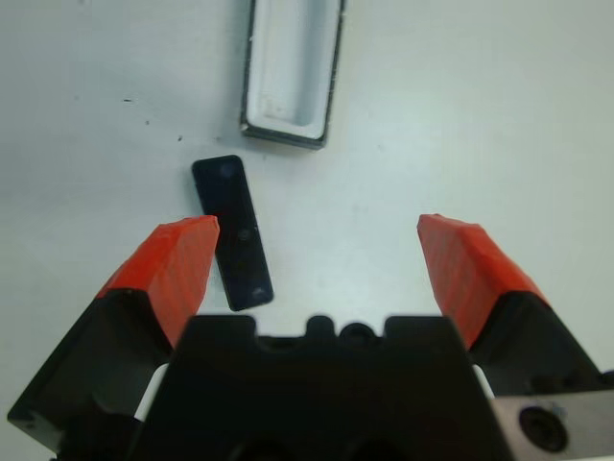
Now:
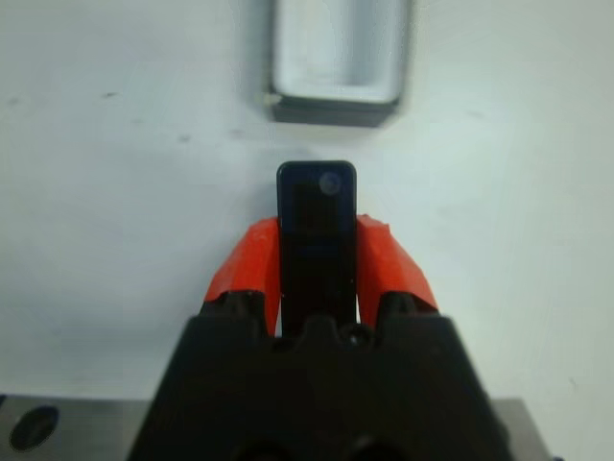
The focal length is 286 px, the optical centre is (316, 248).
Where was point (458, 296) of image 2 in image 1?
[356, 267]
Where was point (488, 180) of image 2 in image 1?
[384, 192]
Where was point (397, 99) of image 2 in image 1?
[322, 137]
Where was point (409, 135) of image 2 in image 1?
[334, 156]
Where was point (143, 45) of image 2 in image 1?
[154, 67]
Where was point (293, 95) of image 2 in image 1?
[255, 125]
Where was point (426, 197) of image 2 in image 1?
[342, 199]
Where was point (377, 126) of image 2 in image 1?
[313, 148]
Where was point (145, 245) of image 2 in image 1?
[143, 208]
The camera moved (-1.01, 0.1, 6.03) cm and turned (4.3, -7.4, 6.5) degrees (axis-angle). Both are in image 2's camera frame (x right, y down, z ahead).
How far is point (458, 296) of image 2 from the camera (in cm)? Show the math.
Same point in image 1: (356, 267)
Lens distortion: small
Corrected for the turn = (356, 267) rotated by (-4.3, 7.4, -6.5) degrees = (398, 283)
Shift in x = 398 - 458 = -60 px
Pixels from centre = 398 - 316 = 82 px
Depth = (focal length · move right - pixels from centre · move ahead) / shift = (286 · (-1.01) - 82 · 6.03) / (-60) = (-288.86 - 494.46) / (-60) = -783.32 / (-60) = 13.1 cm
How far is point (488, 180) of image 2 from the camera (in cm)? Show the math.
Same point in image 1: (384, 192)
Lens distortion: small
Corrected for the turn = (384, 192) rotated by (-4.3, 7.4, -6.5) degrees = (417, 203)
Shift in x = 417 - 488 = -71 px
Pixels from centre = 417 - 316 = 101 px
Depth = (focal length · move right - pixels from centre · move ahead) / shift = (286 · (-1.01) - 101 · 6.03) / (-71) = (-288.86 - 609.03) / (-71) = -897.89 / (-71) = 12.6 cm
